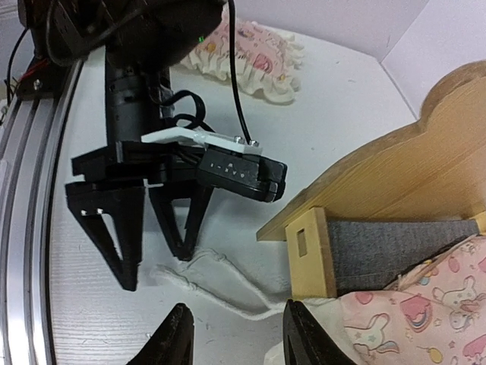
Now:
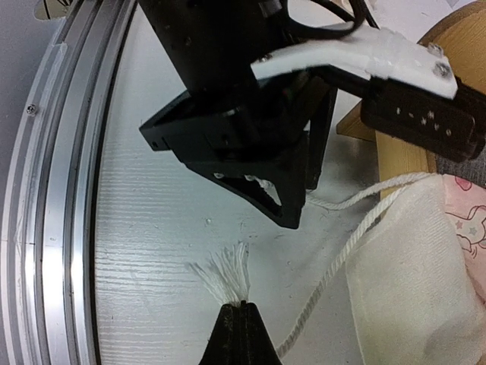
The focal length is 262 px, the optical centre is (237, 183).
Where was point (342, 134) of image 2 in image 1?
[263, 239]
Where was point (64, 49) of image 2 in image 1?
[4, 166]
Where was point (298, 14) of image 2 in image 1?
[221, 113]
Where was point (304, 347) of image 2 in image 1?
out of view
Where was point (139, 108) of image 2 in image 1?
[76, 233]
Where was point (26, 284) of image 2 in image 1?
out of view
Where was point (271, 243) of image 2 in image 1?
[204, 347]
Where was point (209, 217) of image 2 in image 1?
[148, 331]
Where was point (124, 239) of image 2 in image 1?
[80, 352]
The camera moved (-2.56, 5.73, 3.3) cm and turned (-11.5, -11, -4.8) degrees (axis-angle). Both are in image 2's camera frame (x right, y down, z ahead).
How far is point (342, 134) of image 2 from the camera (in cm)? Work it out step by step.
In image 1: (263, 239)
Lens distortion: too large to triangulate
Depth by eye: about 23.6 cm
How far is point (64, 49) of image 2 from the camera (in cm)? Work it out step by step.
In image 1: (4, 166)
Lens distortion: too large to triangulate
Depth by eye: about 21.3 cm
